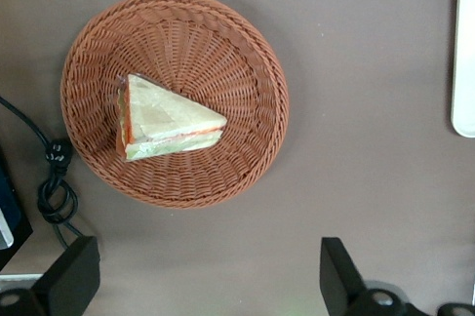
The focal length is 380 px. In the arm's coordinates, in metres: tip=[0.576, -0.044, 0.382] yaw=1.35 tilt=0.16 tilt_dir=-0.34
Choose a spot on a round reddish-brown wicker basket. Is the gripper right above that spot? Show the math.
Round reddish-brown wicker basket: pixel (248, 48)
Where the gripper would land: (234, 74)
Gap right in the picture ≈ 0.018 m
Gap up in the picture ≈ 0.038 m
Picture right, in the arm's axes = (cos(yaw), sin(yaw)) = (cos(1.35), sin(1.35)) = (0.219, 0.976)
Picture up, in the arm's axes = (-sin(yaw), cos(yaw)) = (-0.976, 0.219)
Move = gap right · picture right + gap up · picture up = 0.018 · (0.219, 0.976) + 0.038 · (-0.976, 0.219) = (-0.033, 0.026) m
Target = tip + move = (0.576, -0.044) + (-0.033, 0.026) = (0.543, -0.018) m
Distance to move = √((-0.033)² + 0.026²) = 0.042 m
Lined up (within 0.02 m)? 0.042 ≥ 0.02, so no
